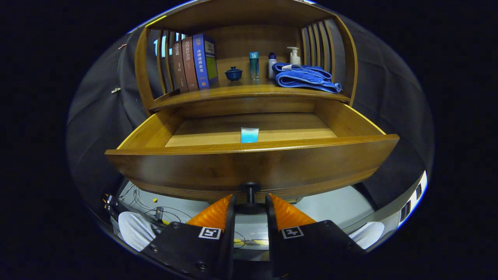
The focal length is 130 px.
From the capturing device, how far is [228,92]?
26.0cm

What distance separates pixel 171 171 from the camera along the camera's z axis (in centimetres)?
13.0

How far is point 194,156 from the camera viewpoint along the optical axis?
11.4 centimetres

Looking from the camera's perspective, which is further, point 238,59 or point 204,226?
point 238,59

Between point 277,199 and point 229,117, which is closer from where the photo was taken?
point 277,199

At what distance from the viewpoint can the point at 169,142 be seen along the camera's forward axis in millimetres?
314

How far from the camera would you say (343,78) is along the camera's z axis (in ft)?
0.739

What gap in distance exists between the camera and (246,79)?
17.94 inches

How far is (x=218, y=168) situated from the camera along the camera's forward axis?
124 mm

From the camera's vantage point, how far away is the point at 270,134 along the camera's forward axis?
1.046ft

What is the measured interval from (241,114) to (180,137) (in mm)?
213

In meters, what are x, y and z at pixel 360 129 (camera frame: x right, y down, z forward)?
(0.232, -0.039, 0.197)

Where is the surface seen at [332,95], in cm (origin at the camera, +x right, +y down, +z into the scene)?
(19.3, -13.5, 23.7)

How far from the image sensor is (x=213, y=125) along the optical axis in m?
0.370

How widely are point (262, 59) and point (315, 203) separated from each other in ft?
3.124

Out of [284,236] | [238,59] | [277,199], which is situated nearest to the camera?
[284,236]

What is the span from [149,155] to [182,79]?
15.69 inches

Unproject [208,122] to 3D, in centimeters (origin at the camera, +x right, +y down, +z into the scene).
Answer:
(-14.0, -8.6, 38.8)

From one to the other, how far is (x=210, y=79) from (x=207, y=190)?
1.463 feet

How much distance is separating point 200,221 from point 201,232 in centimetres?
2.3

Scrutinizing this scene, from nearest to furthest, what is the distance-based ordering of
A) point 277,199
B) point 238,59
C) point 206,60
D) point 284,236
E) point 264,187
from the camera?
1. point 284,236
2. point 277,199
3. point 264,187
4. point 206,60
5. point 238,59

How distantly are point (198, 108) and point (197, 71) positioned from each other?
0.538 ft

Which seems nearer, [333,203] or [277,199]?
[277,199]
